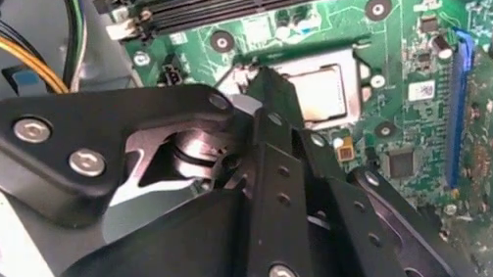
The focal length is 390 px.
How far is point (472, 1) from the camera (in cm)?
17.3
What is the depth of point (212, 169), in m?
0.12
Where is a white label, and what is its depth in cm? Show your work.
Position in the image: (420, 91)
Endpoints: (408, 93), (434, 89)
Size in pixels = √((434 - 408)² + (93 - 89)²) = 26 px
True size ≈ 1.3 cm
Depth = focal length × true size / size in pixels = 390 × 1.3 / 26 = 19.5 cm
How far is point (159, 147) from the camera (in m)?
0.12
